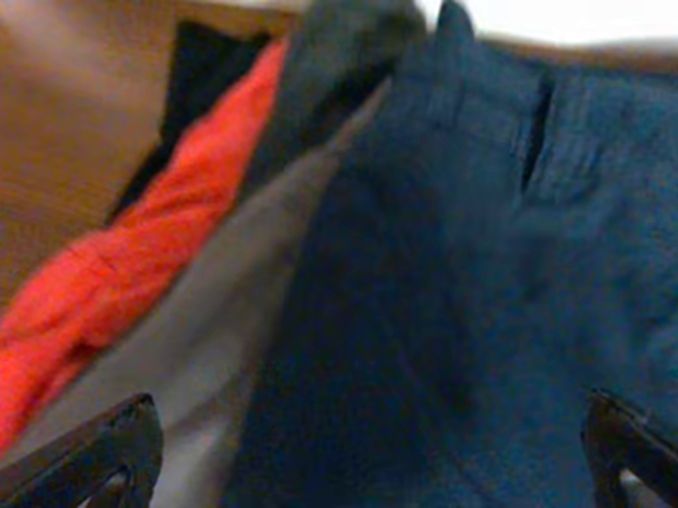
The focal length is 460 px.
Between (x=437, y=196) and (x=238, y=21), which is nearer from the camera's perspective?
(x=437, y=196)

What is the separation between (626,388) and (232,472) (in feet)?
0.45

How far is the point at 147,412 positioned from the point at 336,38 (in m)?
0.15

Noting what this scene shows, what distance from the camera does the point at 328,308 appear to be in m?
0.15

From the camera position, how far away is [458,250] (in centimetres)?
17.0

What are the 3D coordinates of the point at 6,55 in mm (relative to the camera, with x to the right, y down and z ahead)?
(-207, -124, 302)

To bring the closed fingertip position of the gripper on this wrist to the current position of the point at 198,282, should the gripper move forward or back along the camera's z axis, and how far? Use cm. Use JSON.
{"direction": "forward", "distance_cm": 5.6}

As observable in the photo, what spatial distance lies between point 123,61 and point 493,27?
211 mm

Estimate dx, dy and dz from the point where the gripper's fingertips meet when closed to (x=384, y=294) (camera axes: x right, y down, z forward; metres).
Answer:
(0.009, -0.020, 0.064)

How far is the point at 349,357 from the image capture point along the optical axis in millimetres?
149

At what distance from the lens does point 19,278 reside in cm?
25.1

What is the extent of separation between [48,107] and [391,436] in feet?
0.90

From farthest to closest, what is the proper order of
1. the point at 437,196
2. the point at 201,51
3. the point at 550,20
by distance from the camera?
1. the point at 201,51
2. the point at 550,20
3. the point at 437,196

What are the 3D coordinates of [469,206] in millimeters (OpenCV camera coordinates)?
(51, -18, 174)

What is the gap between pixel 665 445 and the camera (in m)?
0.07

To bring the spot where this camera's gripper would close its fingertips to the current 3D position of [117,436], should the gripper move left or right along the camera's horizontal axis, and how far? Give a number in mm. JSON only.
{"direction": "left", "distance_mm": 45}

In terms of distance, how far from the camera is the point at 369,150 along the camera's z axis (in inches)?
6.80

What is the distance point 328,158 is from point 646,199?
5.17 inches

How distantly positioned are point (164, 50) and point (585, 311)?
0.26 m

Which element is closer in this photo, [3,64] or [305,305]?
[305,305]

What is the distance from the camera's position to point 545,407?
0.505 feet

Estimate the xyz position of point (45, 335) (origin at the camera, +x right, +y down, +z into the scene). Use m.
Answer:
(-0.105, 0.029, 0.172)

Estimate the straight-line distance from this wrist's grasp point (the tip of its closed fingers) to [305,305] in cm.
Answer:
6.3

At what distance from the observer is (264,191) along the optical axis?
0.16 metres

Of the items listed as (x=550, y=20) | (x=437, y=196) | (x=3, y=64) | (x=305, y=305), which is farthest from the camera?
(x=3, y=64)

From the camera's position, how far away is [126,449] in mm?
85

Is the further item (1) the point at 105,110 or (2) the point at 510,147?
(1) the point at 105,110
